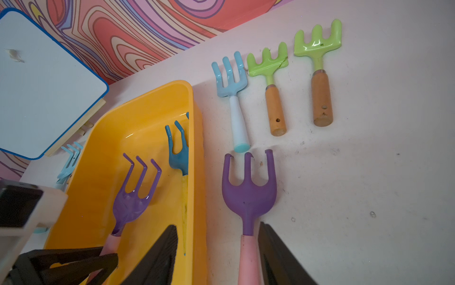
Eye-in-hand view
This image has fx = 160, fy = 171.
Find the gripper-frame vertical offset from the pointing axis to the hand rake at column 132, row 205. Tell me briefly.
Go 10.4 centimeters down.
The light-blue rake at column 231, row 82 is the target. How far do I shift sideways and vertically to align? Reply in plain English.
Needs 1.9 centimeters to the right and 4.4 centimeters up to point at the light-blue rake at column 231, row 82.
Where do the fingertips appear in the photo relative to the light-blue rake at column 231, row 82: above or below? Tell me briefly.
The fingertips appear below the light-blue rake at column 231, row 82 in the photo.
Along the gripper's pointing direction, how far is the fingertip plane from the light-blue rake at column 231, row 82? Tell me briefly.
It's 28.7 centimeters.
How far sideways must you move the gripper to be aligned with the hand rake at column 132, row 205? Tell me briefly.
Should be 13.9 centimeters to the left.
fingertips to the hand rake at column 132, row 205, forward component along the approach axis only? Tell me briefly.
About 11.7 centimeters, forward only.
